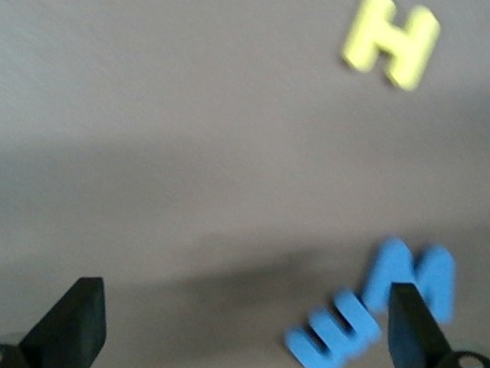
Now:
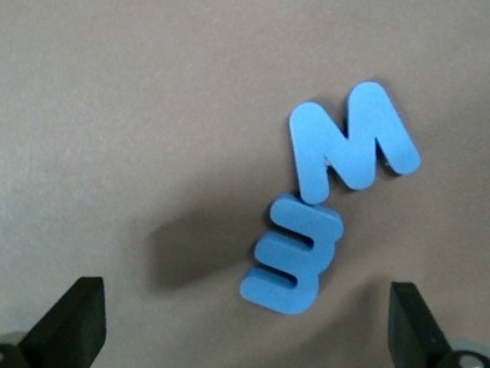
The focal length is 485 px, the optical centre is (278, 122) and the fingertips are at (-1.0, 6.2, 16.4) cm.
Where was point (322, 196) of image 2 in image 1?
[376, 304]
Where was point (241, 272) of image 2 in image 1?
[289, 323]
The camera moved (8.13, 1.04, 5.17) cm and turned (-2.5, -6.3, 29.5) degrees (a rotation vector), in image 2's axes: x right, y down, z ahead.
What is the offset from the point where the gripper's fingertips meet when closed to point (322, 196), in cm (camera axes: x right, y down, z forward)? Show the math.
Match in image 1: (376, 304)
Lens distortion: small
With the camera's turn undone = (376, 304) rotated by (2.5, 6.3, -29.5) degrees = (504, 201)
Disparity in x = 504 − 322 = 182 px
Pixels from centre = 504 − 278 = 226 px
Depth = (focal length × move right − pixels from centre × move ahead) / disparity = (485 × 8.13 − 226 × 5.17) / 182 = (3943.05 − 1168.42) / 182 = 2774.63 / 182 = 15.2 cm
Right of the camera = (x − centre x) × depth / focal length = (322 − 278) × 15.2 / 485 = 1.4 cm
Down from the camera = (y − centre y) × depth / focal length = (196 − 122) × 15.2 / 485 = 2.3 cm
From the fingertips = (right, down, depth) − fingertips = (1.4, 2.3, 15.2) − (-1.0, 6.2, 16.4) = (2.4, -3.9, -1.2) cm
Between the fingers? no
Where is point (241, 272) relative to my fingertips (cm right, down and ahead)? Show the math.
Match in image 1: (289, 323)
Lens distortion: small
With the camera's turn undone = (289, 323) rotated by (2.5, 6.3, -29.5) degrees = (433, 258)
Disparity in x = 433 − 241 = 192 px
Pixels from centre = 433 − 278 = 155 px
Depth = (focal length × move right − pixels from centre × move ahead) / disparity = (485 × 8.13 − 155 × 5.17) / 192 = (3943.05 − 801.35) / 192 = 3141.7 / 192 = 16.4 cm
Right of the camera = (x − centre x) × depth / focal length = (241 − 278) × 16.4 / 485 = -1.3 cm
Down from the camera = (y − centre y) × depth / focal length = (272 − 122) × 16.4 / 485 = 5.1 cm
From the fingertips = (right, down, depth) − fingertips = (-1.3, 5.1, 16.4) − (-1.0, 6.2, 16.4) = (-0.3, -1.1, 0.0) cm
Between the fingers? maybe
